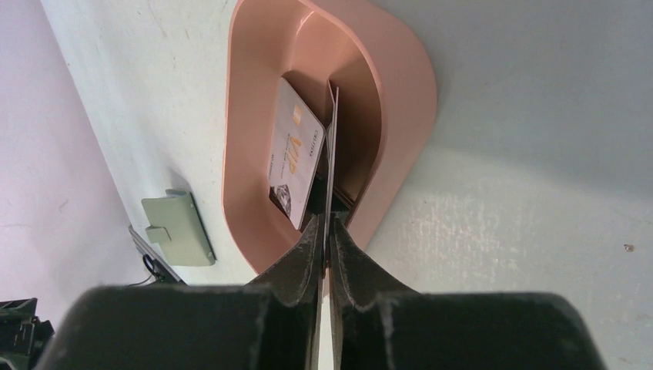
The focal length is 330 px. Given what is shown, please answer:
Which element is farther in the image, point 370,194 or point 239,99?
point 239,99

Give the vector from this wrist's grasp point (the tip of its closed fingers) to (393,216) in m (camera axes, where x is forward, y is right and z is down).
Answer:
(0.038, 0.037, 0.001)

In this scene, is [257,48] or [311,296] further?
[257,48]

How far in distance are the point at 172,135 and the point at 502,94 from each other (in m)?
0.38

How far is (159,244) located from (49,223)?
577 mm

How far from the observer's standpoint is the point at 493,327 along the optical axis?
30 millimetres

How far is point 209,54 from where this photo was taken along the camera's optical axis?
269 mm

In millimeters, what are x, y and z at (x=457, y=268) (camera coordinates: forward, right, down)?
(168, 65, 42)

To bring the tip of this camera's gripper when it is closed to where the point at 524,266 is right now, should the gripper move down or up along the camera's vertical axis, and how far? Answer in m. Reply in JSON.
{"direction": "down", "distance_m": 0.018}

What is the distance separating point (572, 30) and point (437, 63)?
0.152 ft

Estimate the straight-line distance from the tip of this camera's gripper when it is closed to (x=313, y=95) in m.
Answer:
0.08

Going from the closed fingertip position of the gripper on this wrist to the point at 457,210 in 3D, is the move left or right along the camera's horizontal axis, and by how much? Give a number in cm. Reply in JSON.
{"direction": "right", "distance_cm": 6.2}

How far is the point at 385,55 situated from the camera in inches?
4.44

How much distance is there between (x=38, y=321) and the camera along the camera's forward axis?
0.43 m

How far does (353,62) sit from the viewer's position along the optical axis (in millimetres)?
161

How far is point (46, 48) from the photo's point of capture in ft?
2.39

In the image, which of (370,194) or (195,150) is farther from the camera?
(195,150)

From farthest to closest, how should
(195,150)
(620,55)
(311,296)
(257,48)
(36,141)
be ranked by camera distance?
(36,141) → (195,150) → (257,48) → (620,55) → (311,296)

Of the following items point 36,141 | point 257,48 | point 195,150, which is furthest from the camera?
point 36,141

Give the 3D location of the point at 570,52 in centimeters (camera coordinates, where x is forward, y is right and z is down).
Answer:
(10.5, 7.7, -4.2)

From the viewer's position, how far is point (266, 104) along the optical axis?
202 mm

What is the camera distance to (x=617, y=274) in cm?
11.8

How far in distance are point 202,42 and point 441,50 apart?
212 millimetres

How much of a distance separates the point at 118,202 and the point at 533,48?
1.03 metres

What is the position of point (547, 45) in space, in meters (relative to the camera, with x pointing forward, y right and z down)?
(0.108, 0.072, -0.046)

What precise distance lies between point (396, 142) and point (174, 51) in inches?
11.01

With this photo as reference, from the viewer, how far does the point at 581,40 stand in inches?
4.01
